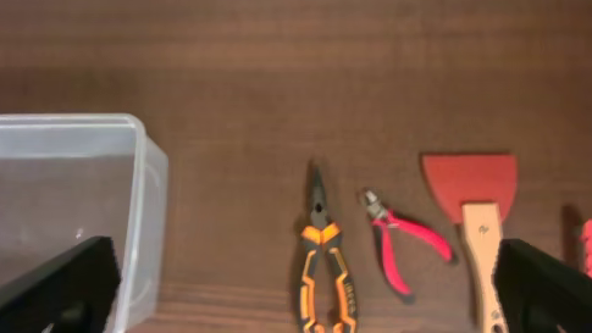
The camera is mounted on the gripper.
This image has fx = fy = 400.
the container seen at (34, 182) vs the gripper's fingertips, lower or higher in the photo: Higher.
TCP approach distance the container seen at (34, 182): 28.4 centimetres.
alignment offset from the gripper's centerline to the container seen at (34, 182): Left by 29.3 centimetres; down by 17.7 centimetres.
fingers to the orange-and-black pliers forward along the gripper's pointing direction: 23.0 centimetres.
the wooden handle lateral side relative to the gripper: Right.
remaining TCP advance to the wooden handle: 23.1 centimetres.
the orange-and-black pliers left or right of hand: Right.
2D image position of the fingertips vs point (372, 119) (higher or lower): Lower.
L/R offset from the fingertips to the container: Left by 29.3 centimetres.
